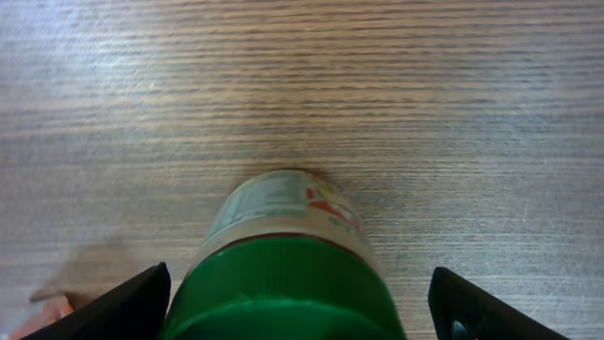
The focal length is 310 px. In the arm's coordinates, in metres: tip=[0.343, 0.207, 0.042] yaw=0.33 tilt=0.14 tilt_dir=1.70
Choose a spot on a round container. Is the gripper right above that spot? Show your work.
Round container: at (281, 282)
Going straight down, the gripper lands at: (296, 210)
Error right in the image ≈ -0.005 m
Error up in the image ≈ 0.017 m (measured in the arm's xy plane; from this camera angle, the point appears below the landing spot)
Image right, in the arm's axes = (cos(yaw), sin(yaw)) = (cos(0.33), sin(0.33)) = (0.946, 0.324)
Image up, in the arm's axes = (-sin(yaw), cos(yaw)) = (-0.324, 0.946)
Move = error right × image right + error up × image up = -0.005 × (0.946, 0.324) + 0.017 × (-0.324, 0.946) = (-0.010, 0.014) m
Target = tip + move = (0.343, 0.207) + (-0.010, 0.014) = (0.333, 0.221) m
Length of the move = √((-0.010)² + 0.014²) = 0.017 m
Lined up (within 0.02 m)? 0.017 < 0.02, so yes
